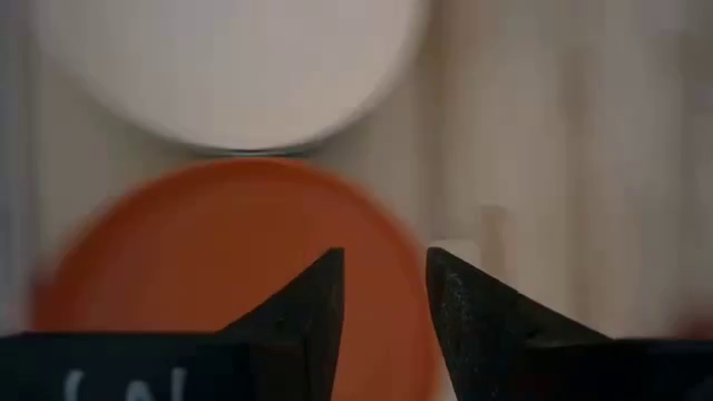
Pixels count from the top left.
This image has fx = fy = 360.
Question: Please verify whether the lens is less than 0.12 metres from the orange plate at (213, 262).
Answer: No

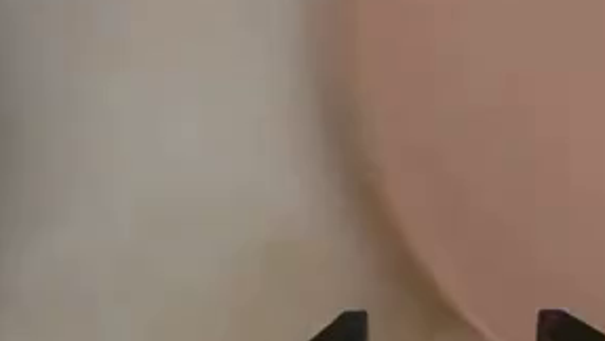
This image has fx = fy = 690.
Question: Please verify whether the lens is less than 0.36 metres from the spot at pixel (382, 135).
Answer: Yes

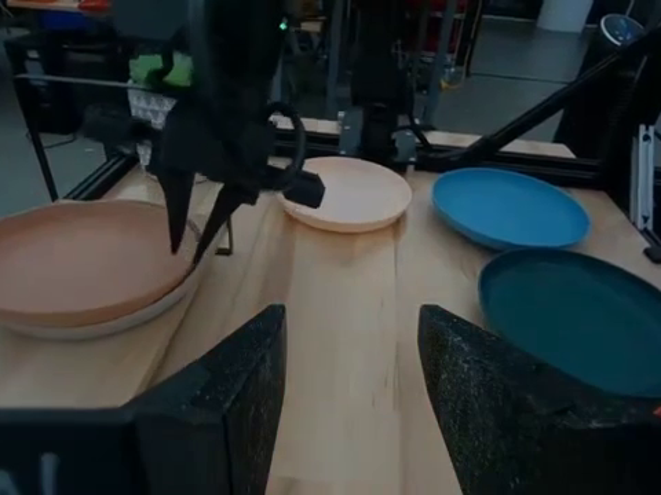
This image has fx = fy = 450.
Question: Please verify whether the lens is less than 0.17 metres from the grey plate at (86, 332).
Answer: No

